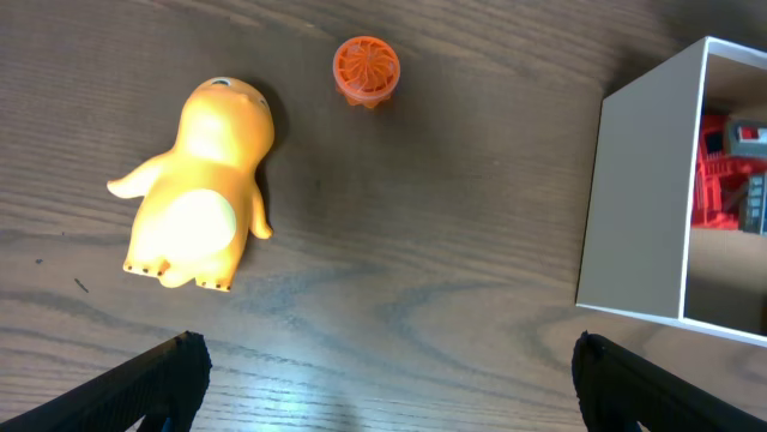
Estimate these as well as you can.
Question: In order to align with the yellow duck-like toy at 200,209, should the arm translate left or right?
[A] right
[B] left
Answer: [B] left

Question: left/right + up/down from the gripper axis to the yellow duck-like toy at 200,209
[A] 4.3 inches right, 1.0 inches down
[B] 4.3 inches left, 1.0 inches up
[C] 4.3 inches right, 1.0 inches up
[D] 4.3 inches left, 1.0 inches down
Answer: [D] 4.3 inches left, 1.0 inches down

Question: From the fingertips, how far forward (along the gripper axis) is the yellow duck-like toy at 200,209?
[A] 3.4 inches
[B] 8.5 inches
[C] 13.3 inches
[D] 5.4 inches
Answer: [D] 5.4 inches

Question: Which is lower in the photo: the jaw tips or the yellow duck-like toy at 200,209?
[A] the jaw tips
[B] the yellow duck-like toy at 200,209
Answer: [A] the jaw tips

